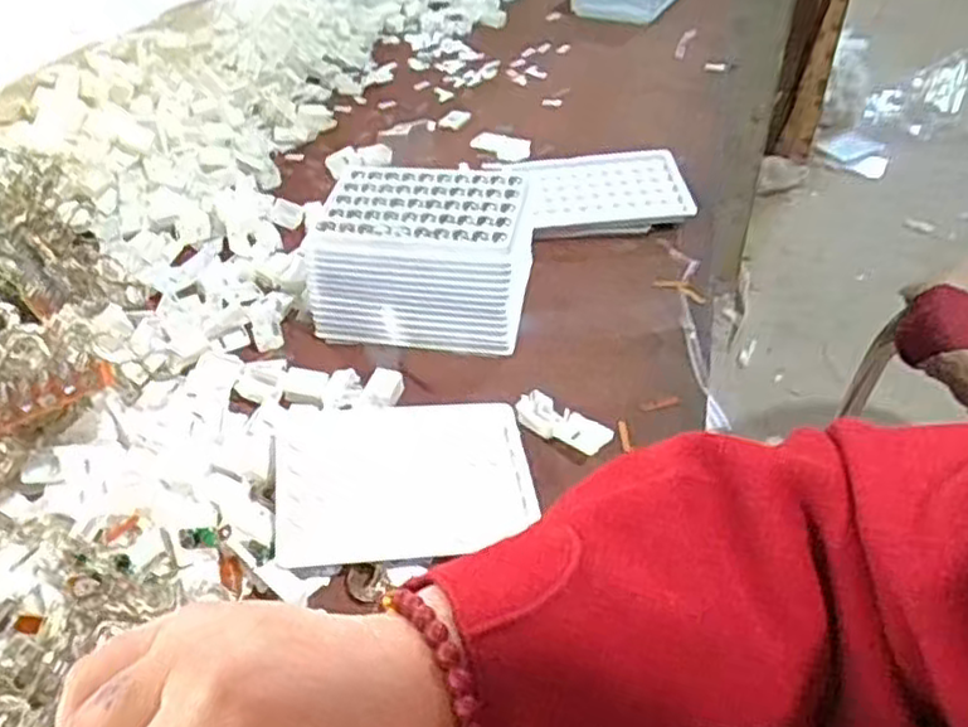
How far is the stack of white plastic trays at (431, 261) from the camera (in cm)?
53.4
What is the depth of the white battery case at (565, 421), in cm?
46.3
